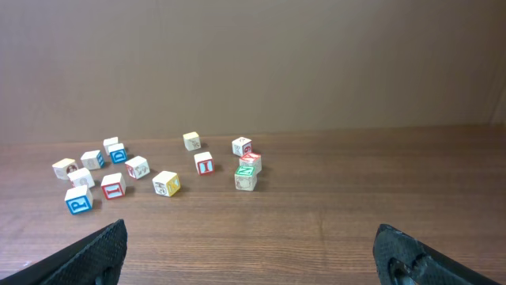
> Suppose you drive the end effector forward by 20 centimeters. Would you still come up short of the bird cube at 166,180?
yes
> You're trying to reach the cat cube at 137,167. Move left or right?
left
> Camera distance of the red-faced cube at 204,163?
47.5 centimeters
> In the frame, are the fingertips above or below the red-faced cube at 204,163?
below
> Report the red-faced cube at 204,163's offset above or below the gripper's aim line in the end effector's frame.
16.2 centimeters down
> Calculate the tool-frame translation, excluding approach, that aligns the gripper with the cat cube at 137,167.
21.3 centimeters left, 17.0 centimeters down
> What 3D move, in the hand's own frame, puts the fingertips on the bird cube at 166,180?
13.9 centimeters left, 16.0 centimeters down, 28.2 centimeters forward
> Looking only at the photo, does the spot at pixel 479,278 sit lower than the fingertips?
yes
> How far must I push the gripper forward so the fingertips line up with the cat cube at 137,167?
34.1 centimeters
